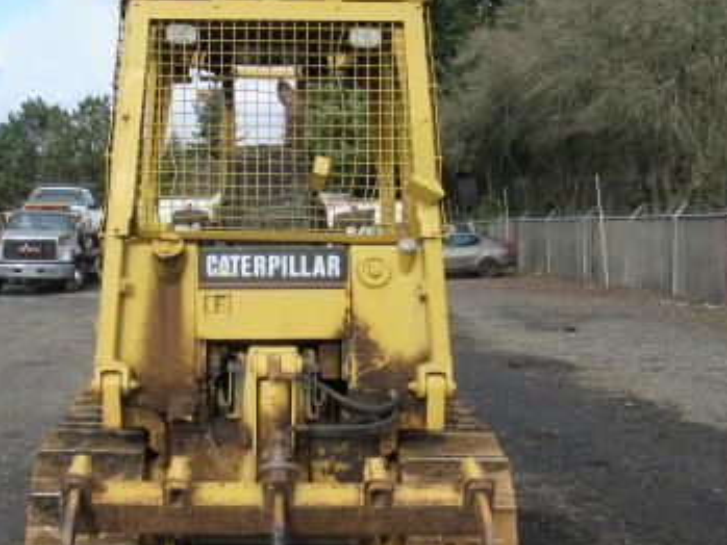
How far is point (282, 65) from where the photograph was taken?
450cm

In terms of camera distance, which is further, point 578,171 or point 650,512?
point 578,171

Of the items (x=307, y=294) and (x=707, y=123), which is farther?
(x=707, y=123)

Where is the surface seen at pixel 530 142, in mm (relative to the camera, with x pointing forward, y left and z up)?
(29900, -5008, 3965)

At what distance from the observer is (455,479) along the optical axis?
3.94m

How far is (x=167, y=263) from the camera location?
3.98m

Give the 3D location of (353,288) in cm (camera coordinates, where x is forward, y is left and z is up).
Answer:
(412, 5, -7)

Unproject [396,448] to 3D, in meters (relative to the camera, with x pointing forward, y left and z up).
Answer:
(4.12, -0.14, -0.74)

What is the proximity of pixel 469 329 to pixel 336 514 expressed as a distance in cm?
1257

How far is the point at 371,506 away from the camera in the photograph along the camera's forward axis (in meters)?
3.57

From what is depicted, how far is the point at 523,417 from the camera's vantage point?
29.1 feet

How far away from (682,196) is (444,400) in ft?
70.5

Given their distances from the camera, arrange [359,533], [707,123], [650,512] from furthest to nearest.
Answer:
[707,123]
[650,512]
[359,533]

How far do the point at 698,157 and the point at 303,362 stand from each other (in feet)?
66.1

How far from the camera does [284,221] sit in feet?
14.3

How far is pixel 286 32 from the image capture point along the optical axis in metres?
4.46

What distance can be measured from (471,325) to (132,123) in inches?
509

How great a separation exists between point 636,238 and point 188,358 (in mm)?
19344

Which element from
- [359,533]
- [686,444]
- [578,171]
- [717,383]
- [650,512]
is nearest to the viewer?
[359,533]

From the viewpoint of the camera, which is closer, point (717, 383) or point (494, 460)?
point (494, 460)

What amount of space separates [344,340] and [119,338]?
953mm

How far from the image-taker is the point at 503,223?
104 ft

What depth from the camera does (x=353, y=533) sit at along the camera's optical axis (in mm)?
3601
